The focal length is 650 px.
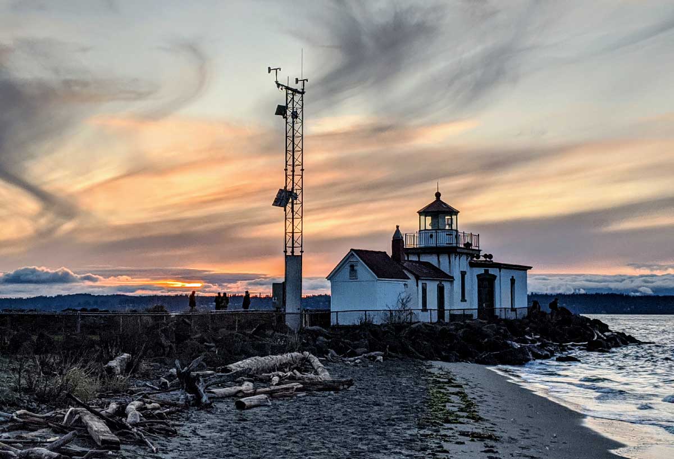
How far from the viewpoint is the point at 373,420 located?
489 inches

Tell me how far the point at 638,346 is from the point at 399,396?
41308 mm

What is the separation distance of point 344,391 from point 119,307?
34.4m

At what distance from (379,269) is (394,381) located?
18674 mm

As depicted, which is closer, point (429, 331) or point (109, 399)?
point (109, 399)

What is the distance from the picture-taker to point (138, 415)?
10094 millimetres

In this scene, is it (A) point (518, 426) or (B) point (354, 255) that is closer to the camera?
(A) point (518, 426)

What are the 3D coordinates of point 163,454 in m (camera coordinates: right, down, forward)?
(-2.37, 3.08, 8.88)

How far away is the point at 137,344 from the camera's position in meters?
19.2

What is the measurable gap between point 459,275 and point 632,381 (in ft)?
64.7

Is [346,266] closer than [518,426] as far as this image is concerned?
No

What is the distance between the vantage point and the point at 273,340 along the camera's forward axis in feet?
77.6

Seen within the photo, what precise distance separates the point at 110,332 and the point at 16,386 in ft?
34.8

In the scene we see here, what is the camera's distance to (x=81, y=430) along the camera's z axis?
9.20 m

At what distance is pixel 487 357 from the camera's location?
1214 inches

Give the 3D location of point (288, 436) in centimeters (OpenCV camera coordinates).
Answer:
(-78, 338, 1059)

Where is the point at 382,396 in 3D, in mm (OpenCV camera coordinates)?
(1100, 4058, 15766)

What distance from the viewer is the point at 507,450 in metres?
10.7

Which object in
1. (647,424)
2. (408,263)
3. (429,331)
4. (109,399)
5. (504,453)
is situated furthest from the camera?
(408,263)

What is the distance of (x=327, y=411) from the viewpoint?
516 inches

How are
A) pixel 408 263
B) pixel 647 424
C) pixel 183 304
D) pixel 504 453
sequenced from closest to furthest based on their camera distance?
pixel 504 453
pixel 647 424
pixel 408 263
pixel 183 304

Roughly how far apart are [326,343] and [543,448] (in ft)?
48.7

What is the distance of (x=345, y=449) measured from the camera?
994cm
